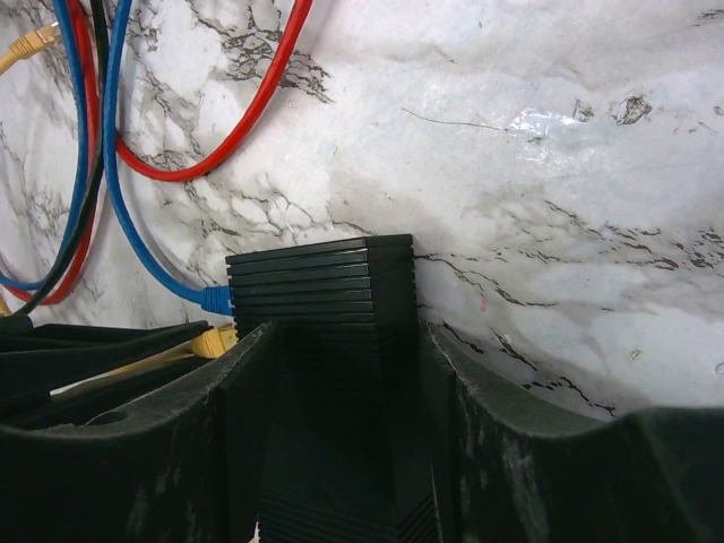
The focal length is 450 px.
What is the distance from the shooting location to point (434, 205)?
0.15 meters

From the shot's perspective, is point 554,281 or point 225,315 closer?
point 554,281

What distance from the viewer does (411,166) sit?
15.1cm

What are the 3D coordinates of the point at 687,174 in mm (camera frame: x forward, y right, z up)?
(109, 80, 25)

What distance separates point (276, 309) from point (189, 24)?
155 mm

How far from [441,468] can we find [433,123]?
10.4 cm

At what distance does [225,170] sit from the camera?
205 millimetres

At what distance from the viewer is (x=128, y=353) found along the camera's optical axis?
175 mm

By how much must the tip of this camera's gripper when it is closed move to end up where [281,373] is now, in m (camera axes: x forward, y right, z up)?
(0.005, -0.023, -0.015)

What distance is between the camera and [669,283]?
0.11 m

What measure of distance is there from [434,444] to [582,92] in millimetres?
102

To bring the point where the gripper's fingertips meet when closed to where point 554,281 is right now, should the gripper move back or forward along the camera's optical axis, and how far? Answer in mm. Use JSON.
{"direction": "back", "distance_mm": 21}

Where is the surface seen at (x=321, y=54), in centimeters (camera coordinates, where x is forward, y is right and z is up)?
(16.9, -1.7, 8.4)

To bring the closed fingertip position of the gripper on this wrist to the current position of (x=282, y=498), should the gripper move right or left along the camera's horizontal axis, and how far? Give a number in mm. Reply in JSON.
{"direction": "left", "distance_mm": 24}

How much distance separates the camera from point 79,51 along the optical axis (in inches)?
10.25

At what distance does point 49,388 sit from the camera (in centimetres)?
15.6

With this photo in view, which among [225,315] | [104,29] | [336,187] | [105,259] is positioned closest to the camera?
[336,187]

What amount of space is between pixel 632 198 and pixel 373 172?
0.08 m

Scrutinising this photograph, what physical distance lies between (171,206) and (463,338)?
0.17 meters

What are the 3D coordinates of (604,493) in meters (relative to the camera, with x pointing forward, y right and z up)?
(0.038, 0.021, -0.019)

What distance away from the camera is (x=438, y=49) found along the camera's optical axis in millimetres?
143

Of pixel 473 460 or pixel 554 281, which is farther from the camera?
pixel 554 281

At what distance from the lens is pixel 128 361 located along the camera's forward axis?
17.5 cm

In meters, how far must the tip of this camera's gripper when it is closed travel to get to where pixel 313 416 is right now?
0.03

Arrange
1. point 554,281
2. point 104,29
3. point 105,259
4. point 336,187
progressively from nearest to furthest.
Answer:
1. point 554,281
2. point 336,187
3. point 104,29
4. point 105,259

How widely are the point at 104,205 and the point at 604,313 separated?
0.28 meters
